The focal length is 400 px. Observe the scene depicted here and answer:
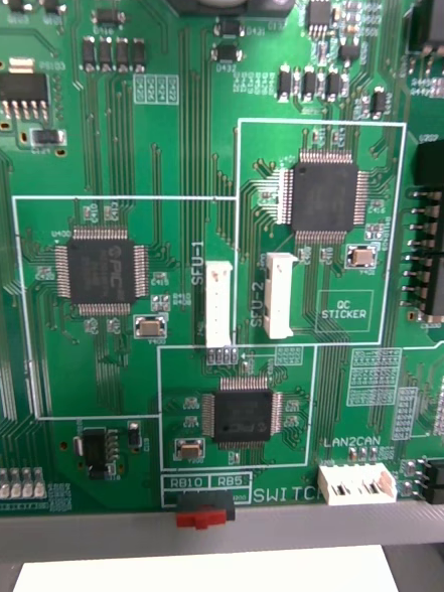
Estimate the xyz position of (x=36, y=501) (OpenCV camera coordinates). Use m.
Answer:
(-0.033, 0.037, 0.070)

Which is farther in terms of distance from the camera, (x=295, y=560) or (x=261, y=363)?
(x=295, y=560)

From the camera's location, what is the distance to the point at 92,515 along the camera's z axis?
7.1 cm

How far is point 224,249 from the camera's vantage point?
0.06 meters

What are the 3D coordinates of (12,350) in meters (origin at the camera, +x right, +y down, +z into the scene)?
(-0.033, 0.009, 0.062)

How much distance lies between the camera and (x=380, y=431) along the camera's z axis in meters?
0.07

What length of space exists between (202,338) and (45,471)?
37 mm

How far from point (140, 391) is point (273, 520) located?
0.121 ft

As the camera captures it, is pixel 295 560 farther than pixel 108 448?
Yes

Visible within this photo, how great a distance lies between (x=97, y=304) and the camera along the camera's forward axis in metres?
0.06

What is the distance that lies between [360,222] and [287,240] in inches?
0.47

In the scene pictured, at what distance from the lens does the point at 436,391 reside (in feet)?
0.23

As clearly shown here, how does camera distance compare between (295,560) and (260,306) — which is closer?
(260,306)

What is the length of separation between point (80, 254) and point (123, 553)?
5.8 cm

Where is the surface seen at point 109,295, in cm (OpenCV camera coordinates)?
(-1.7, 0.0, 6.0)

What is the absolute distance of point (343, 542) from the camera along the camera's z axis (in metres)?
0.08

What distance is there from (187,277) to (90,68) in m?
0.03

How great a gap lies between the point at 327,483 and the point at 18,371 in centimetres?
5.6

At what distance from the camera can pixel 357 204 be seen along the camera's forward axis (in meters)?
0.06

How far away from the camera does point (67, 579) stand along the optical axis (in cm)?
24.5

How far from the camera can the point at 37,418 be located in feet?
0.21
